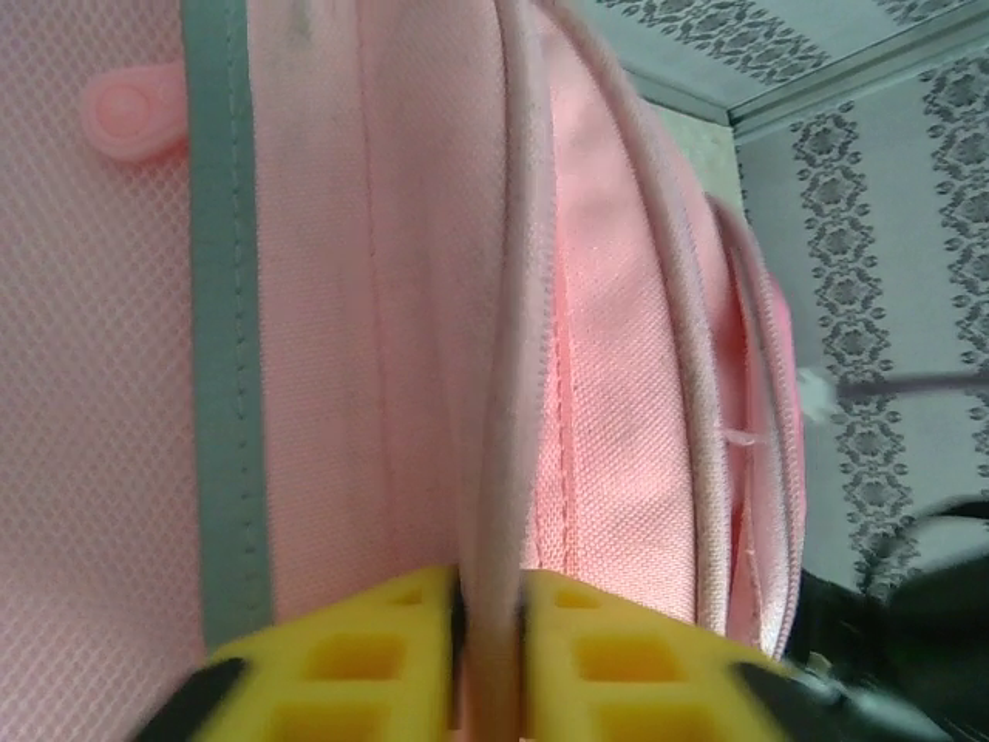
Input: The gripper needs to line up with the pink backpack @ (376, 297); what side-to-side move does that take? Reply in plain English.
Output: The lateral offset of the pink backpack from the gripper fingertips is 19mm left.
Input: How far ahead along the tool axis is the pink backpack from the TCP? Reply in plain English.
Output: Depth-wise, along the approach, the pink backpack lies in front of the fingers by 28mm.
